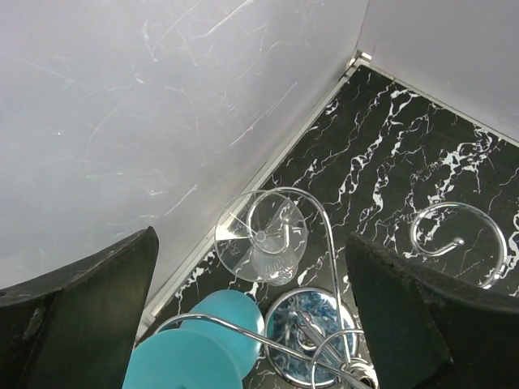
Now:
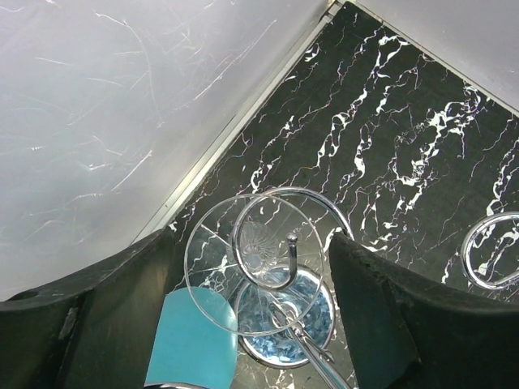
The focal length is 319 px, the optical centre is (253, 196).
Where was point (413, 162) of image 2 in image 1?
[430, 197]
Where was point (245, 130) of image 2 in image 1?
[274, 172]
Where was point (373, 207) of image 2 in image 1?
[392, 238]
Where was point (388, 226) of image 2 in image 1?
[407, 256]
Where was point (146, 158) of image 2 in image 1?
[192, 191]
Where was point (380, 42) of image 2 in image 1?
[392, 95]
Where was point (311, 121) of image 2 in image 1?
[332, 163]
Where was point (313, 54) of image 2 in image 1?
[333, 108]
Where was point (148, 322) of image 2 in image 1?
on the gripper
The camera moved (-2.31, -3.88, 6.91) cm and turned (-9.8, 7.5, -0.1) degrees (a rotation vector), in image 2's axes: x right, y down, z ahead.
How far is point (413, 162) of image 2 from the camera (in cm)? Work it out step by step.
In image 1: (430, 197)
Lens distortion: small
Corrected for the turn = (430, 197) rotated by (9.8, -7.5, 0.1) degrees = (381, 144)
Shift in x = 381 - 413 = -32 px
Pixels from centre = 381 - 253 = 128 px
Depth = (focal length * move right - pixels from centre * move ahead) / shift = (319 * (-2.31) - 128 * 6.91) / (-32) = (-736.89 - 884.48) / (-32) = -1621.37 / (-32) = 50.7 cm
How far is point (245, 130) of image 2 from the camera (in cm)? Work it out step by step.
In image 1: (274, 172)
Lens distortion: small
Corrected for the turn = (274, 172) rotated by (9.8, -7.5, 0.1) degrees = (232, 116)
Shift in y = 116 - 130 = -14 px
Pixels from centre = 116 - 196 = -80 px
Depth = (focal length * move down - pixels from centre * move ahead) / shift = (319 * (-3.88) - (-80) * 6.91) / (-14) = (-1237.72 - (-552.8)) / (-14) = -684.92 / (-14) = 48.9 cm
